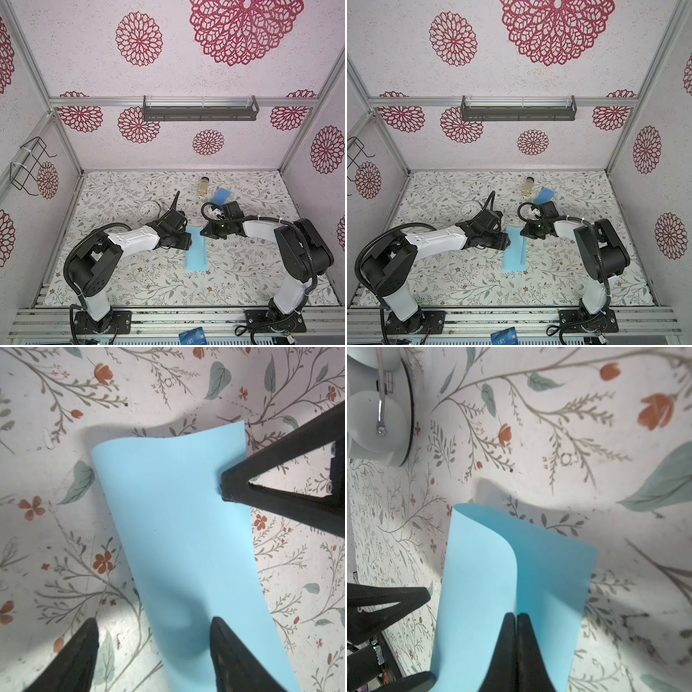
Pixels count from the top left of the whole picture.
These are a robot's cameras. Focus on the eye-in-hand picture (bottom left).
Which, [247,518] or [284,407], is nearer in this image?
[247,518]

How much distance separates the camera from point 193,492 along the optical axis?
5.45 inches

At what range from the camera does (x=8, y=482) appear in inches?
3.76

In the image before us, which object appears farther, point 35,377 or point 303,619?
point 303,619

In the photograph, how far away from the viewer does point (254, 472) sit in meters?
0.11

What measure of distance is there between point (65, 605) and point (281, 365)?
0.26m

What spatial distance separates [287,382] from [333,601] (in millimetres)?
215

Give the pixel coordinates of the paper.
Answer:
[178, 526]

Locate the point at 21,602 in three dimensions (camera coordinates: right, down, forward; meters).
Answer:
(-0.083, 0.043, 0.099)

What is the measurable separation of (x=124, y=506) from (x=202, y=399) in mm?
100

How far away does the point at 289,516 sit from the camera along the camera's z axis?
11.0cm

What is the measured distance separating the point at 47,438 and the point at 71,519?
0.04 m

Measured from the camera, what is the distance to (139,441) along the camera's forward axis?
0.12 metres

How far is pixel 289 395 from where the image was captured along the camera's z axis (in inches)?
7.60

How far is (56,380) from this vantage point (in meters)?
0.10

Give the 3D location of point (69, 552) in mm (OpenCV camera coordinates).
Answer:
(-61, 18, 109)

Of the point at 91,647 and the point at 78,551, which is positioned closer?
the point at 91,647

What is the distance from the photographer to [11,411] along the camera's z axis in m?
0.10
